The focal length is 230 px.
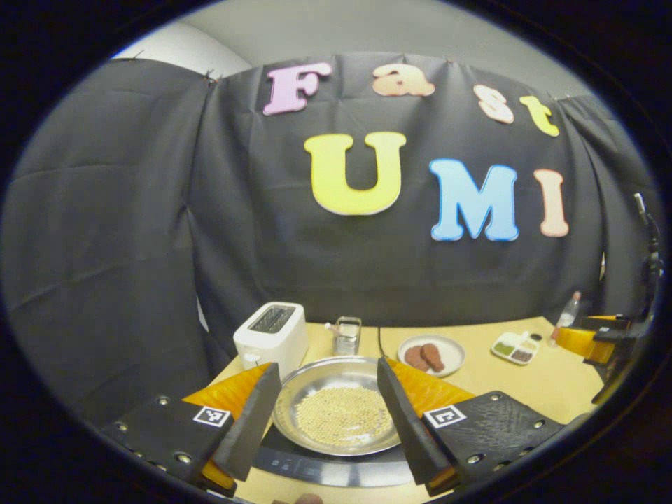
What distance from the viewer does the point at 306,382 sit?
0.43 m

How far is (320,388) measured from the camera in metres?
0.43

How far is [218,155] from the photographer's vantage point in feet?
2.43

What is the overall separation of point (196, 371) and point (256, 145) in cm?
109.7

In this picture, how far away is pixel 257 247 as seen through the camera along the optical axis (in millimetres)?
815

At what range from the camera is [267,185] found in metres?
0.76

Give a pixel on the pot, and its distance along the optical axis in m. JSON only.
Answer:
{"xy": [341, 405], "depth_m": 0.375}

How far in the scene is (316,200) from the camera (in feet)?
2.47

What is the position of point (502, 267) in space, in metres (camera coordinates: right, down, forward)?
(0.681, 0.068, 0.728)

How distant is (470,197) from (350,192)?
1.453 ft

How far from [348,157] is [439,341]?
30.66 inches

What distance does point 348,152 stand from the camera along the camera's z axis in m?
0.70

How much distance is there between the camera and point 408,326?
828 millimetres

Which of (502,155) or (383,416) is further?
(502,155)

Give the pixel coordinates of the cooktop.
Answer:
(330, 469)

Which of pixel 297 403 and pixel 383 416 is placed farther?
pixel 297 403

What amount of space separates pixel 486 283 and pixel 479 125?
0.72 m

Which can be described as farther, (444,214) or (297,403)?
(444,214)

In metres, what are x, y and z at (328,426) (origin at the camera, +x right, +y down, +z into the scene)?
(-0.011, 0.392, 0.313)
